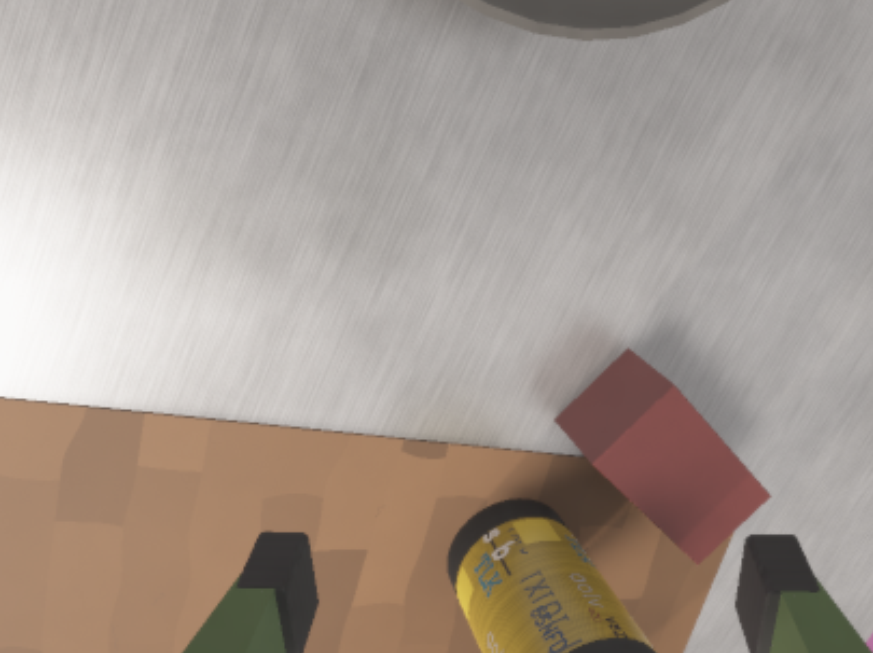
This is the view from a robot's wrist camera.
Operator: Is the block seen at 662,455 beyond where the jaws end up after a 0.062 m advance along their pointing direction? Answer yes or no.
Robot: yes
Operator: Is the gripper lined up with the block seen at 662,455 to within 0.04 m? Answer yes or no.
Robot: no
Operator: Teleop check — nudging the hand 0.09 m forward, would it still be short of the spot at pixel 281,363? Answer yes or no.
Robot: yes
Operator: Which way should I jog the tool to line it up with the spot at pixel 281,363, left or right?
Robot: To center on the spot at pixel 281,363, the arm must translate left.
